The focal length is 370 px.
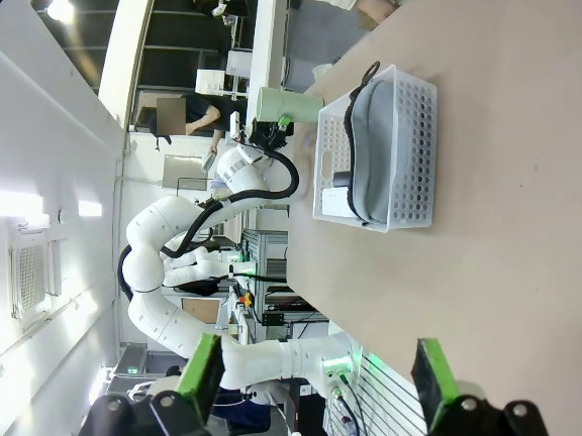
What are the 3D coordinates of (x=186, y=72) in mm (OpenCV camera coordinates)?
(-1758, -2462, 5630)

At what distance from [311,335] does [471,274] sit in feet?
7.642

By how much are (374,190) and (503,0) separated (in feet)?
0.952

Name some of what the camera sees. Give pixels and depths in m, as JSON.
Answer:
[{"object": "basket", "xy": [409, 144], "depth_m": 0.434}]

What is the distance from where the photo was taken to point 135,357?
440.8cm

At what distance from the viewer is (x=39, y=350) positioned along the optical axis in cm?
241.1

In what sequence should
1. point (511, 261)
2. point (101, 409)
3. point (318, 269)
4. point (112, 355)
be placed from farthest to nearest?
point (112, 355) > point (318, 269) > point (511, 261) > point (101, 409)

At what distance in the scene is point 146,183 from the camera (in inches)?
212.89

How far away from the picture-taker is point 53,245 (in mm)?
2846

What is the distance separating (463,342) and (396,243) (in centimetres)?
19.8

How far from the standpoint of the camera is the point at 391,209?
1.398ft

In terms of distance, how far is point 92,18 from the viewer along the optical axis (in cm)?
474.0

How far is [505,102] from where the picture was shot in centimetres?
32.5

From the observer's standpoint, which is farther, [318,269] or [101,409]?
[318,269]

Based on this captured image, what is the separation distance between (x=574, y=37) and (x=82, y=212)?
14.470 feet

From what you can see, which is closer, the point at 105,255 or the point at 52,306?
the point at 52,306

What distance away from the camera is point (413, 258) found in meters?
0.490

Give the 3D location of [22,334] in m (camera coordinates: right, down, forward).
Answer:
(-2.113, 0.891, 2.200)
